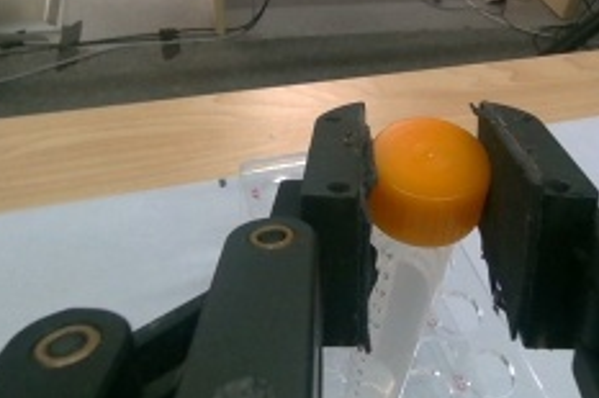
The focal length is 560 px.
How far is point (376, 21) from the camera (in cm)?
177.0
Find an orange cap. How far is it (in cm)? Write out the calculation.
Pixel: (428, 199)
Edge pixels: (379, 182), (487, 182)
Size in pixels = 487 - 379 = 108 px
Physical size ~ 1.9 cm
Depth = focal length * physical size / size in pixels = 560 * 1.9 / 108 = 9.9 cm
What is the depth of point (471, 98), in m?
0.45
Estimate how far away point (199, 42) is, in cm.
157.2
